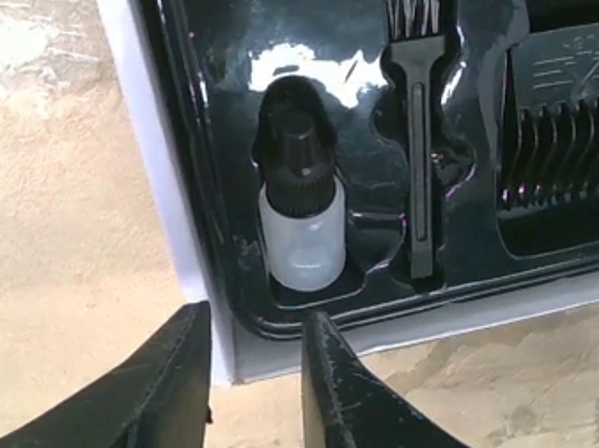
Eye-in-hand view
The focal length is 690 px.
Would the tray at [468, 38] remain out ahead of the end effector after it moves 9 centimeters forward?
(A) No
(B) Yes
A
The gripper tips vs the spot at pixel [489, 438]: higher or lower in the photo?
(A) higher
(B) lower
A
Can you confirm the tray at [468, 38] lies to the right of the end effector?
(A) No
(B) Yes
B
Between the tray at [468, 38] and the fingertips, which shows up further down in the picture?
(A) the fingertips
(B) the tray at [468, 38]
A
